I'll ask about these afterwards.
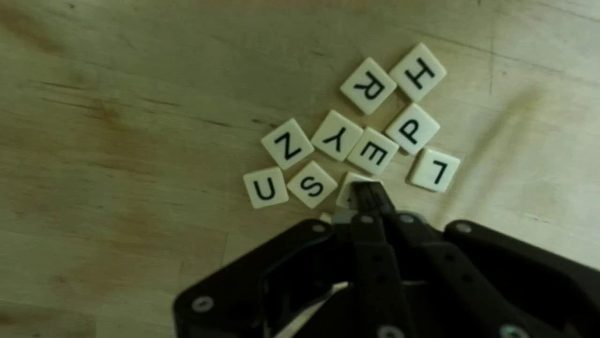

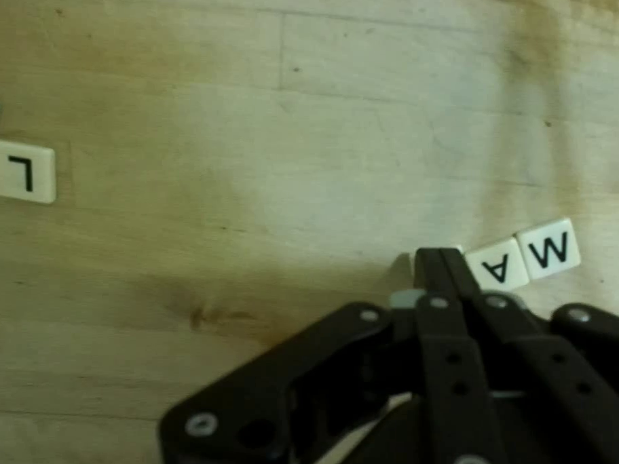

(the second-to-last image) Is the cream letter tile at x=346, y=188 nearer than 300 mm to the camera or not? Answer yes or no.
Yes
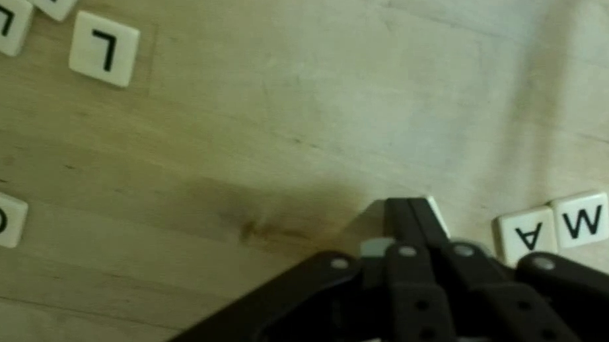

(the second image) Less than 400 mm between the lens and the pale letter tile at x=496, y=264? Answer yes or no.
Yes
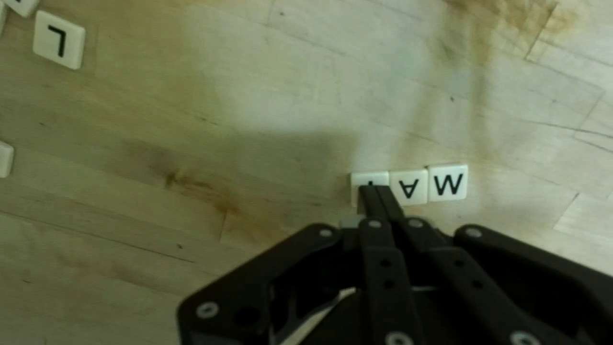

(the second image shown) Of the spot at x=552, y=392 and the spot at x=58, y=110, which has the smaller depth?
The spot at x=552, y=392
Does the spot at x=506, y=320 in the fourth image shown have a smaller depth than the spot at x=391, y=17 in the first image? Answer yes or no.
Yes
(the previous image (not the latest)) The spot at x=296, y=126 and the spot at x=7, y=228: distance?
Roughly 110 mm
